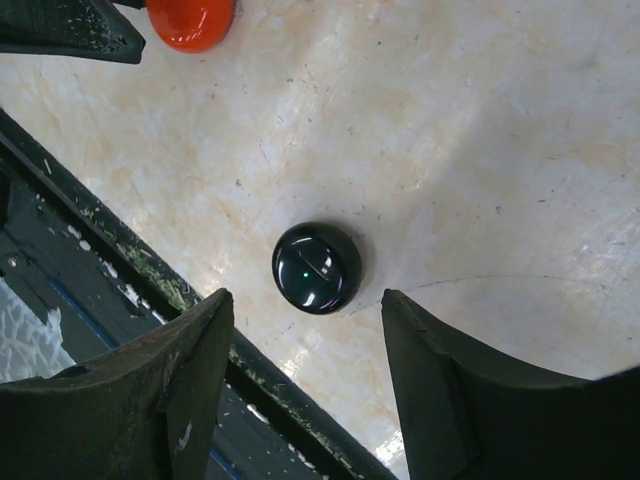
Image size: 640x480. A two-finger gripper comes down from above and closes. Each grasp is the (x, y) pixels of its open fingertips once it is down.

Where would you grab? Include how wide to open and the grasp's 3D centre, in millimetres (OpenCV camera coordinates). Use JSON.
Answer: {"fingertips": [[286, 207], [358, 321]], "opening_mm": 71, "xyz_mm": [1, 11, 208]}

